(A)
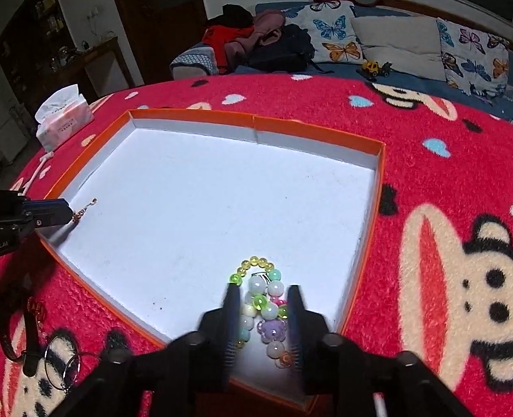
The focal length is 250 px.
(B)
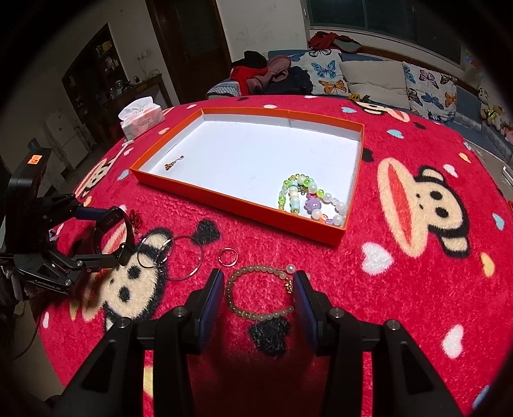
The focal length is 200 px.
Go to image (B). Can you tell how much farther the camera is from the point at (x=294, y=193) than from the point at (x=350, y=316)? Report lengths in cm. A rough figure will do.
12
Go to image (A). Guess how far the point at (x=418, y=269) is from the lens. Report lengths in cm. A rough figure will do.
14
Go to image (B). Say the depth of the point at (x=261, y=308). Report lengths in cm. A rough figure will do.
14
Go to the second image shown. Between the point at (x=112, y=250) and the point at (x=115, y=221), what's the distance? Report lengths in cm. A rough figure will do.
5
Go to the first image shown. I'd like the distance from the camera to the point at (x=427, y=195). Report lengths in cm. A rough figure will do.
17
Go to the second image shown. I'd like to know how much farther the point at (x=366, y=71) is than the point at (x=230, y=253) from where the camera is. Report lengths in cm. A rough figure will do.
89
